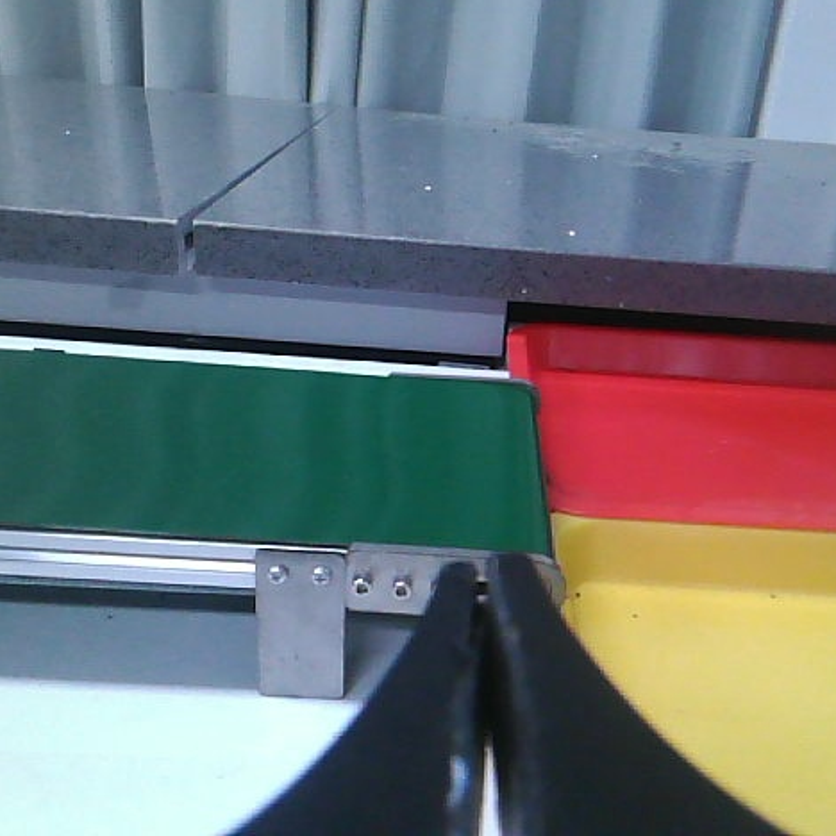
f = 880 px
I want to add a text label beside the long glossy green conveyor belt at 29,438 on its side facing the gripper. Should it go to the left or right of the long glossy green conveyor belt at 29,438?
right
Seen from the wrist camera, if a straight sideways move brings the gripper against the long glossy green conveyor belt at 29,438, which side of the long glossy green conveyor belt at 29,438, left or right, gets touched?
right
